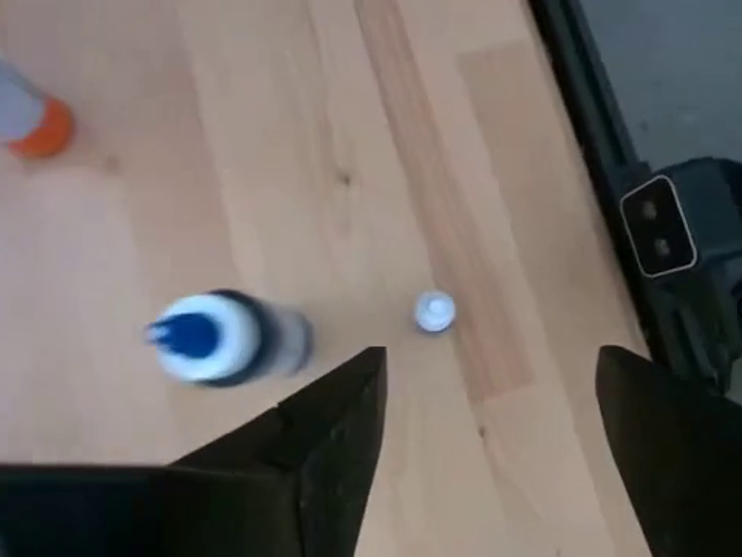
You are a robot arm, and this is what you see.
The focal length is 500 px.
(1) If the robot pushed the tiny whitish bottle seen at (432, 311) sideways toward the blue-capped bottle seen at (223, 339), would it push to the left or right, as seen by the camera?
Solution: left
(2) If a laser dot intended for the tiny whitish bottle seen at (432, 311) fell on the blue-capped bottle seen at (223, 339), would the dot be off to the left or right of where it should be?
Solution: left
